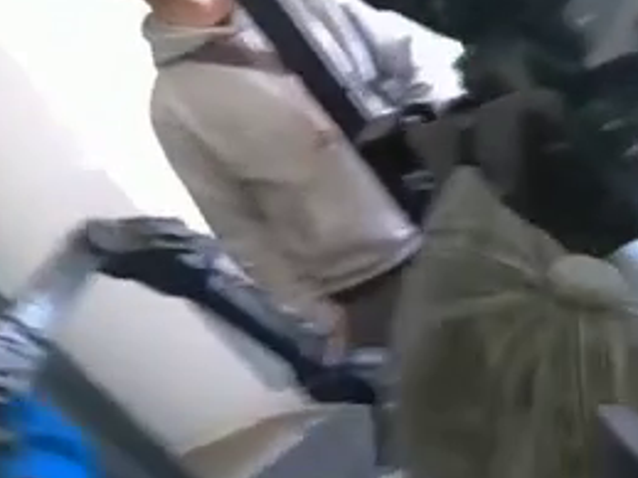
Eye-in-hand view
**depth from camera for pixel (363, 240)
Answer in a sentence.**
The depth is 142 centimetres.

**depth from camera for pixel (50, 55)
Answer in a sentence.**
The depth is 288 centimetres.

**depth from camera for pixel (70, 30)
Answer in a sentence.**
The depth is 284 centimetres.

**depth from camera for pixel (262, 30)
Answer in a sentence.**
The depth is 75 centimetres.

**depth from camera for pixel (331, 102)
Answer in a sentence.**
The depth is 76 centimetres.

**depth from camera for pixel (422, 129)
Answer in a sentence.**
The depth is 29 centimetres.

**What is the depth value of pixel (8, 109)? Answer in a sentence.**
It's about 290 centimetres away.

